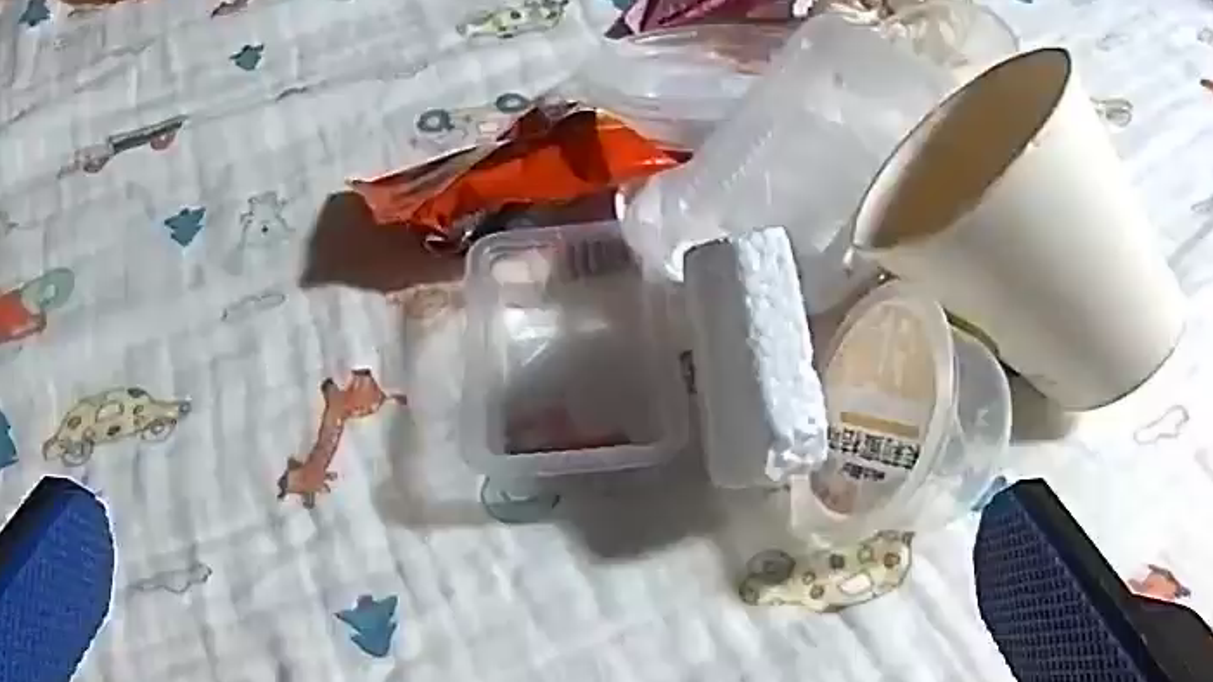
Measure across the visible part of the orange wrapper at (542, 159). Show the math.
Physical size ≈ 8.6 cm
Opposite edges: (380, 221), (631, 126)
Apparent size = sqrt((631 - 380)^2 + (221 - 126)^2) = 268 px
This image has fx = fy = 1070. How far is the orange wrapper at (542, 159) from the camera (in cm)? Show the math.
Depth = focal length * physical size / apparent size = 1070 * 8.6 / 268 = 34.3 cm
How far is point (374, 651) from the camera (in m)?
0.253
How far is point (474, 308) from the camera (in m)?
0.341
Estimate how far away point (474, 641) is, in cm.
25.5
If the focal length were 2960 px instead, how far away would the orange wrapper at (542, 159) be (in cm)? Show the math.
Depth = focal length * physical size / apparent size = 2960 * 8.6 / 268 = 95.0 cm
